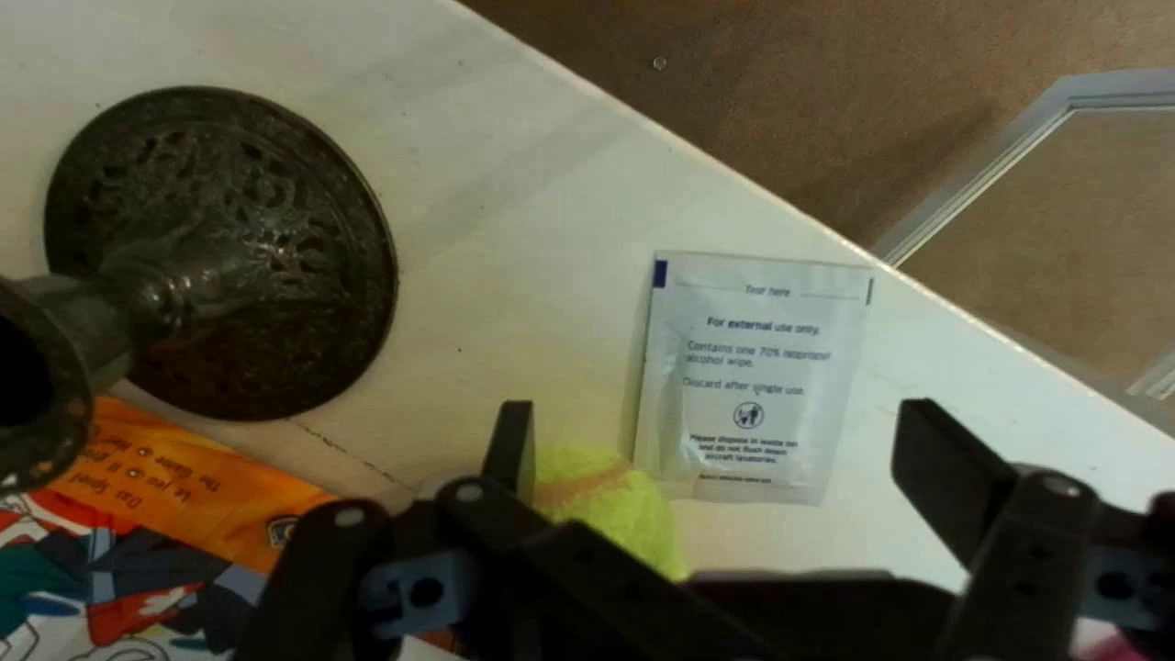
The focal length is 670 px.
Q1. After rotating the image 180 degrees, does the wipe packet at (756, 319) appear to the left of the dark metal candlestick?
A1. yes

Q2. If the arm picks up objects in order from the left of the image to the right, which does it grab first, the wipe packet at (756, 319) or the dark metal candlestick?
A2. the dark metal candlestick

